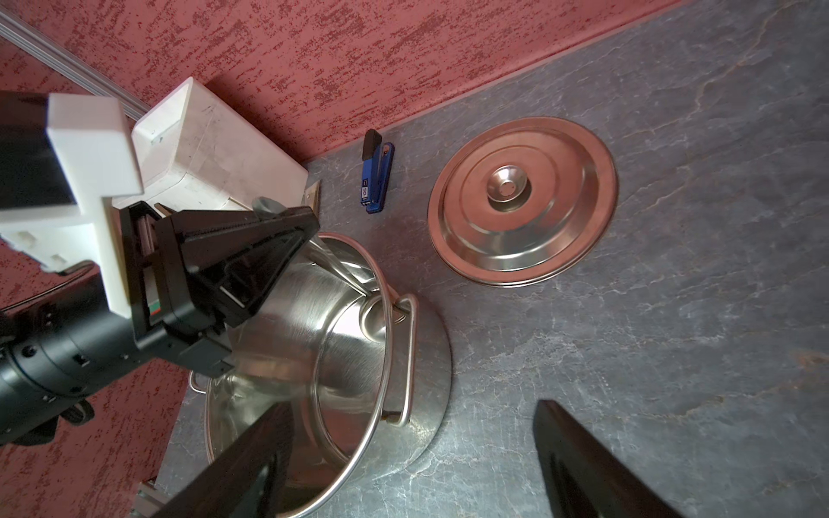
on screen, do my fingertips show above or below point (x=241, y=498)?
The fingertips appear above point (x=241, y=498) in the photo.
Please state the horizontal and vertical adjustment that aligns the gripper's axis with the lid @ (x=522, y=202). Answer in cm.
Move the gripper 15.3 centimetres to the right and 3.2 centimetres down.
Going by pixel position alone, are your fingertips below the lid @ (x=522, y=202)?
Yes.
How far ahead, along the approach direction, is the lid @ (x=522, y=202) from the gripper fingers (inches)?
That'd be 12.9 inches.
